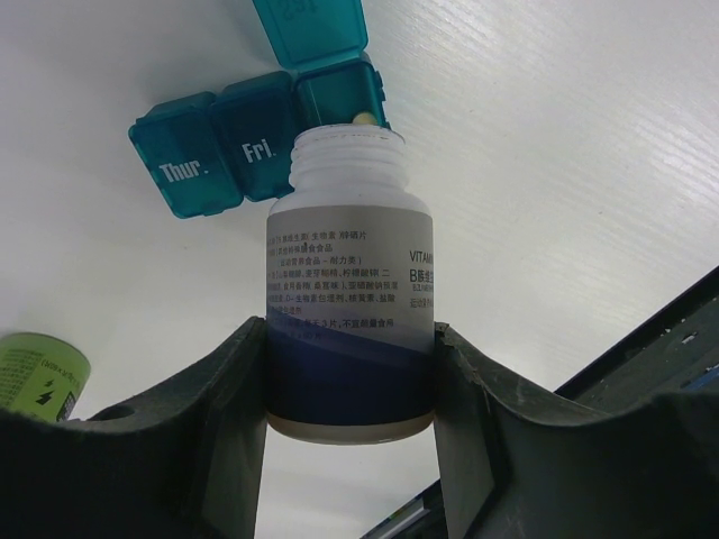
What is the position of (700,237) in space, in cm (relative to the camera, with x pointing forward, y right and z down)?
(21.6, 16.9, -1.7)

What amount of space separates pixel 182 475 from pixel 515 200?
17.4 centimetres

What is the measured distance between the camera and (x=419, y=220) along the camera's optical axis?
119 millimetres

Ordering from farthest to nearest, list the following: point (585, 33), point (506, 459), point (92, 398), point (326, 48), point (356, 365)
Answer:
point (92, 398)
point (585, 33)
point (326, 48)
point (356, 365)
point (506, 459)

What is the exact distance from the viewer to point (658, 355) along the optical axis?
0.273 metres

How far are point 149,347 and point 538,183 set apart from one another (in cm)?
22.0

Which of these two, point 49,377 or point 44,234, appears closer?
point 44,234

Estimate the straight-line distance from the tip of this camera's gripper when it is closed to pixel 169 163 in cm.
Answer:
8.6

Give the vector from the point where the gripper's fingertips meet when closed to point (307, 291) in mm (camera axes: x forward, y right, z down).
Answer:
(-38, -10, -13)

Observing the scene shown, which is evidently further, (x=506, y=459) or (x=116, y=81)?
(x=116, y=81)

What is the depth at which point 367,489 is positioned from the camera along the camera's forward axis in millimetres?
375

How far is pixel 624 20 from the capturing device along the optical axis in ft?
0.500

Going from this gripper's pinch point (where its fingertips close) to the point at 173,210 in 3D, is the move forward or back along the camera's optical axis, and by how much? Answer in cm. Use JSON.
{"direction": "forward", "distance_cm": 1.9}

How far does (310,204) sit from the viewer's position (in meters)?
0.114

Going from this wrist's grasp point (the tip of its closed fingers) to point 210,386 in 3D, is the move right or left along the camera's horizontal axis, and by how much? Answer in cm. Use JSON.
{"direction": "left", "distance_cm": 2.6}

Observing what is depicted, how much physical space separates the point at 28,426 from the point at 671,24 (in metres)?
0.207

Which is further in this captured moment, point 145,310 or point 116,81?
point 145,310

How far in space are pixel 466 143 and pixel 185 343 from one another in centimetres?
18.2

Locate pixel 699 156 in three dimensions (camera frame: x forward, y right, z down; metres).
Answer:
(0.188, 0.146, -0.050)

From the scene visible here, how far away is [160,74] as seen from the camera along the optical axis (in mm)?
157

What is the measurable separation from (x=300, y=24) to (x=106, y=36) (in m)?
0.073

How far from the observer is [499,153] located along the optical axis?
0.183m

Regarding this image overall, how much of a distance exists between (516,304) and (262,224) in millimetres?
141

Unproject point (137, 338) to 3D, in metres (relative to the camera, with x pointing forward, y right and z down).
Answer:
(0.243, -0.123, 0.037)

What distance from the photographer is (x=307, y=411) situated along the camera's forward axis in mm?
110

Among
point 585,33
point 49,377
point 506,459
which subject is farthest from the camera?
point 49,377

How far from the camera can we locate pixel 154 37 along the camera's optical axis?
14.9 centimetres
